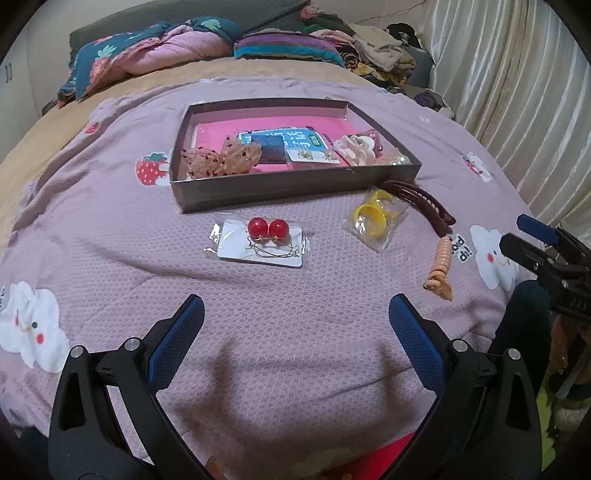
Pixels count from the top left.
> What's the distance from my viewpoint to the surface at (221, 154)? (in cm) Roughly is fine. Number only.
23
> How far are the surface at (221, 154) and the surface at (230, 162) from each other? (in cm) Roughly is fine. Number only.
3
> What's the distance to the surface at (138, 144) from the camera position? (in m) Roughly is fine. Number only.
0.27
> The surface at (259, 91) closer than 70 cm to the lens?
Yes
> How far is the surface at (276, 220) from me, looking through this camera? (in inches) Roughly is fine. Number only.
8
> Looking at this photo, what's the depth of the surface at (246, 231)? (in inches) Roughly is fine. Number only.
8
